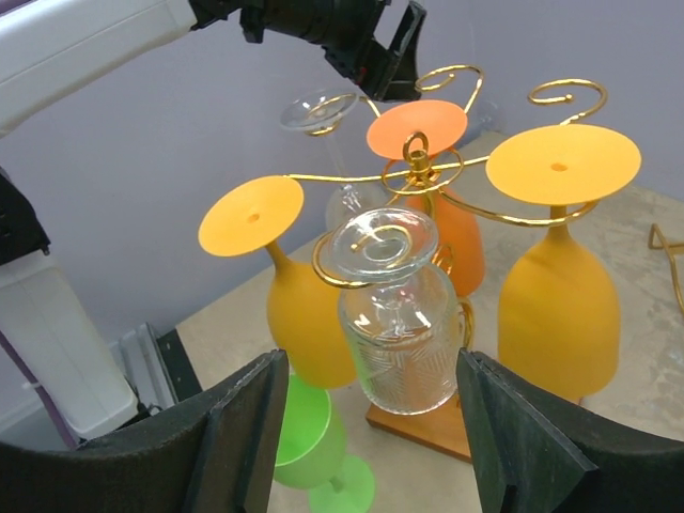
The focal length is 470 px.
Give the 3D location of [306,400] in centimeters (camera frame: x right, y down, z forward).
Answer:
(-3.1, 12.8, 41.6)

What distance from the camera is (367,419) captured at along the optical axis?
1.754 feet

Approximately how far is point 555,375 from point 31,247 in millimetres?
383

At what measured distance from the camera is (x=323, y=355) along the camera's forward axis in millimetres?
365

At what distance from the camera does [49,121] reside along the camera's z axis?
592 millimetres

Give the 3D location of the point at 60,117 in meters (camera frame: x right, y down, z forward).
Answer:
(-0.344, -0.171, 0.596)

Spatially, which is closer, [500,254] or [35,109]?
[35,109]

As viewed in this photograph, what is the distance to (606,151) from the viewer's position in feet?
0.75

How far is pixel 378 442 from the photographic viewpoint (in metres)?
0.52

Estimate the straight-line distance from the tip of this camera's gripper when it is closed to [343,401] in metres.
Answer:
0.45

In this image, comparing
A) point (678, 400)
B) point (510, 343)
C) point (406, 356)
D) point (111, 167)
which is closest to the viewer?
point (406, 356)

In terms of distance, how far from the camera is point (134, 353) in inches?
29.56

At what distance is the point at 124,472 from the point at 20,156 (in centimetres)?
67.1

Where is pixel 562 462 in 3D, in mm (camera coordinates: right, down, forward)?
(32, 30, 64)

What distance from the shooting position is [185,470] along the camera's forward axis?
0.227ft

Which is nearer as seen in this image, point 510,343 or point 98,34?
point 510,343

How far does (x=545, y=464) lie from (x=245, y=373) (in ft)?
0.24

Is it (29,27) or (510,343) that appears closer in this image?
(510,343)

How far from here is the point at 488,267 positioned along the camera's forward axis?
65.9 centimetres

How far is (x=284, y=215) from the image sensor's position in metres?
0.30

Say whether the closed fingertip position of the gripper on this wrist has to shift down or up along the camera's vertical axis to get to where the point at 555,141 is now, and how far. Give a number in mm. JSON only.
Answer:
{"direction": "up", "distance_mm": 102}

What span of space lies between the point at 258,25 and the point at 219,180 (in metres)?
0.35

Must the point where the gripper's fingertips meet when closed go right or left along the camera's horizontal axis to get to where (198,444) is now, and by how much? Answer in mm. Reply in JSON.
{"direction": "left", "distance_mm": 33}

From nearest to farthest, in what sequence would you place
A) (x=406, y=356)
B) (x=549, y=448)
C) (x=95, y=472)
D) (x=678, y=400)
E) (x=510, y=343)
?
1. (x=95, y=472)
2. (x=549, y=448)
3. (x=406, y=356)
4. (x=510, y=343)
5. (x=678, y=400)

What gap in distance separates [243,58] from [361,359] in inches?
21.59

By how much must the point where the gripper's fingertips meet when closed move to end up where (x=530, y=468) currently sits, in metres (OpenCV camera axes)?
(0.023, -0.001, -0.068)

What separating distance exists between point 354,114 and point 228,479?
763 mm
